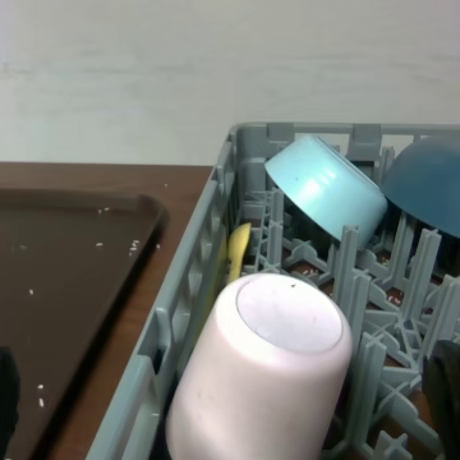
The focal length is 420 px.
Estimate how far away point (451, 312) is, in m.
0.249
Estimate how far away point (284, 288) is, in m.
0.181
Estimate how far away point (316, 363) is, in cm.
15.1
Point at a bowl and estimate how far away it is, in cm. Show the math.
Position in the image: (335, 193)
Endpoints: (283, 150), (375, 228)
Span in the image = sqrt((375 - 283)^2 + (228 - 150)^2) = 121 px
Actual span ≈ 10.2 cm
Depth = focal length * actual span / span in the image = 420 * 10.2 / 121 = 35.4 cm
